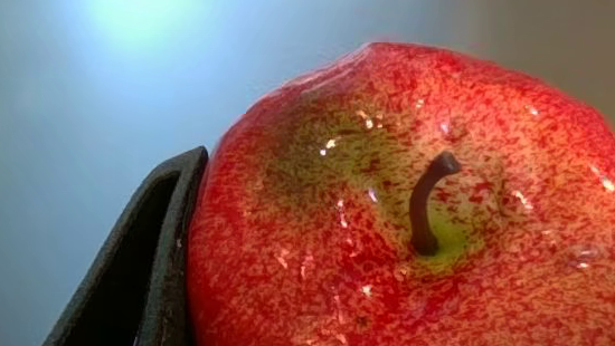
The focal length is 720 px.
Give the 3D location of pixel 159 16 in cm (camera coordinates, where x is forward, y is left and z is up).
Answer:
(71.5, 14.1, 15.1)

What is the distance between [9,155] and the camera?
30.06 inches

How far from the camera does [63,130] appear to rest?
76.4 centimetres

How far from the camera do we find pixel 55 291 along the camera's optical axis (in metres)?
0.91

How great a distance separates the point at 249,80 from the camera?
798 mm

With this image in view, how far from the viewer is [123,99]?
765mm

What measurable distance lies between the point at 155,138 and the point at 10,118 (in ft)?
0.48

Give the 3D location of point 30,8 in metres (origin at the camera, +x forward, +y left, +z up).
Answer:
(0.670, 0.245, 0.147)

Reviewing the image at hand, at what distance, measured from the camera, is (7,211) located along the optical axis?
81.1 centimetres

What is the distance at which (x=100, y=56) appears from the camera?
0.72m

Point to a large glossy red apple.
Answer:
(422, 294)

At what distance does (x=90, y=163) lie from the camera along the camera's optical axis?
2.635ft
